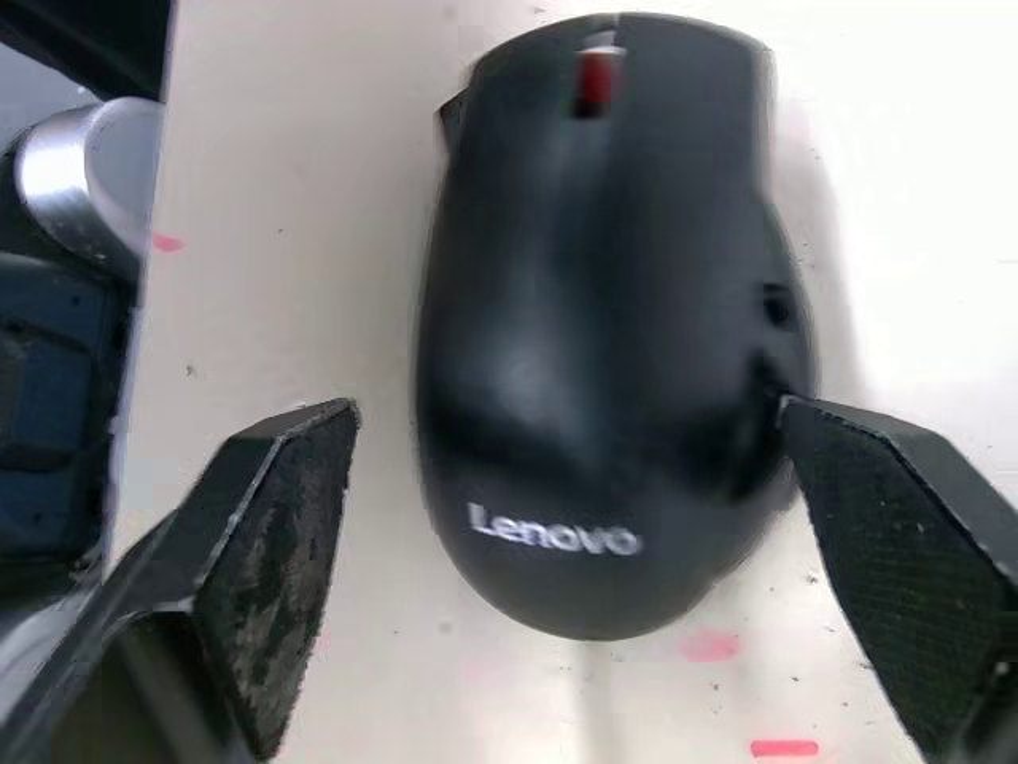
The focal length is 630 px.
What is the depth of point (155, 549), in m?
0.059
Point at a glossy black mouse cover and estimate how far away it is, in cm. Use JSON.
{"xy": [613, 338], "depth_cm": 9.5}
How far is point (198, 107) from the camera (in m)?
0.162
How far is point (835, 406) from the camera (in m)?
0.092
